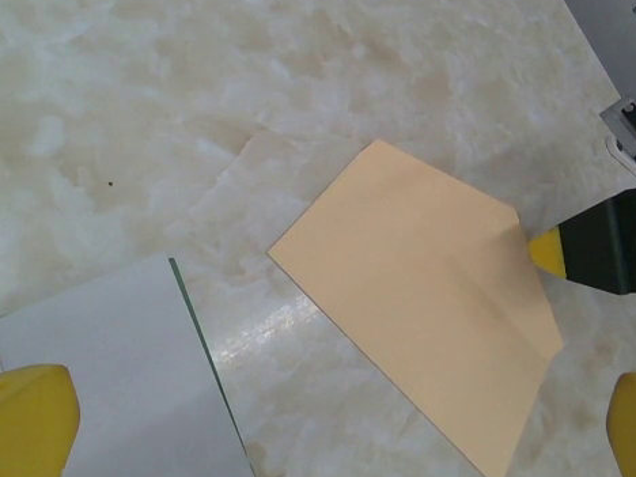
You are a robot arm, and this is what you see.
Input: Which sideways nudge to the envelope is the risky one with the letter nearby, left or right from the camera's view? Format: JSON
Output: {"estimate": "left"}
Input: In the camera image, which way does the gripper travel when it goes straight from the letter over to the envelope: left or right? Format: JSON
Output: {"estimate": "right"}
